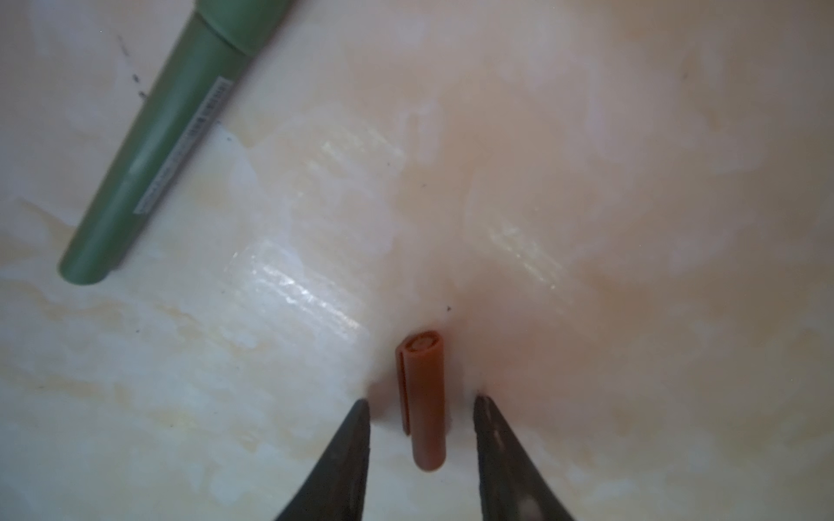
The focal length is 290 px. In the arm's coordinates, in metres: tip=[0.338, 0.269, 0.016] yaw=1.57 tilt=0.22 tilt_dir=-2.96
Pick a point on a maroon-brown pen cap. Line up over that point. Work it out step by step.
Maroon-brown pen cap: pixel (421, 365)
Going straight down, the gripper lands at: (420, 417)
Gap right in the picture ≈ 0.000 m
Gap up in the picture ≈ 0.022 m
Picture right, in the arm's axes = (cos(yaw), sin(yaw)) = (cos(1.57), sin(1.57)) = (0.001, 1.000)
Picture up, in the arm's axes = (-sin(yaw), cos(yaw)) = (-1.000, 0.001)
Move = gap right × picture right + gap up × picture up = 0.000 × (0.001, 1.000) + 0.022 × (-1.000, 0.001) = (-0.022, 0.000) m
Target = tip + move = (0.338, 0.269) + (-0.022, 0.000) = (0.316, 0.269) m
Length of the move = √((-0.022)² + 0.000²) = 0.022 m
Lined up to begin with (within 0.02 m)? 0.022 ≥ 0.02, so no
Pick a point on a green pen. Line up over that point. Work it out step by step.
Green pen: pixel (153, 149)
Going straight down, the gripper lands at: (420, 417)
Gap right in the picture ≈ -0.068 m
Gap up in the picture ≈ 0.077 m
Picture right, in the arm's axes = (cos(yaw), sin(yaw)) = (cos(1.57), sin(1.57)) = (0.001, 1.000)
Picture up, in the arm's axes = (-sin(yaw), cos(yaw)) = (-1.000, 0.001)
Move = gap right × picture right + gap up × picture up = -0.068 × (0.001, 1.000) + 0.077 × (-1.000, 0.001) = (-0.077, -0.068) m
Target = tip + move = (0.338, 0.269) + (-0.077, -0.068) = (0.261, 0.201) m
Length of the move = √((-0.077)² + (-0.068)²) = 0.103 m
Lined up to begin with (within 0.02 m)? 0.103 ≥ 0.02, so no
